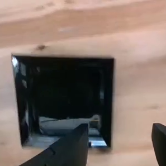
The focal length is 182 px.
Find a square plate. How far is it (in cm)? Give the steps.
Position in the image: (66, 102)
Edge pixels: (16, 101), (111, 104)
Size in pixels = √((111 - 16)² + (104 - 101)²) = 95 px
Real size ≈ 7.0 cm
Distance = focal length × real size / size in pixels = 182 × 7.0 / 95 = 13.4 cm
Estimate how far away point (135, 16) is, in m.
0.122
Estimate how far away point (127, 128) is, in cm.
14.1
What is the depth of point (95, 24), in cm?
12.3
